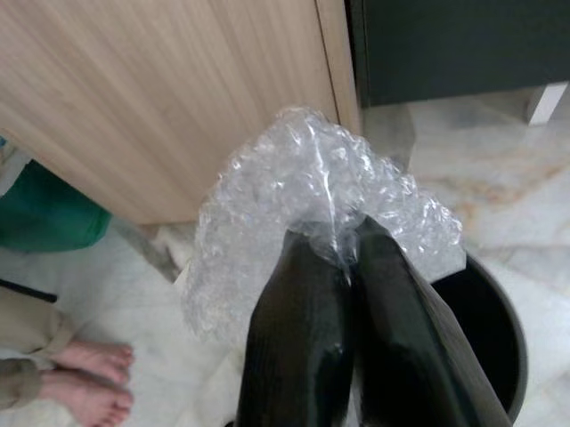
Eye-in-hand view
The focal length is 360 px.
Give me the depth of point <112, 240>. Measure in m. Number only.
0.983
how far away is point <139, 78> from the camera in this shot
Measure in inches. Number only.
18.4
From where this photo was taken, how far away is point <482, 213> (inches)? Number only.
30.4
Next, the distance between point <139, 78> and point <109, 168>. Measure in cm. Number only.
25.9
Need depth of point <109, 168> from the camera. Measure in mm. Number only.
667
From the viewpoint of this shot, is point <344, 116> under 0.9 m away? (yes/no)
Yes.
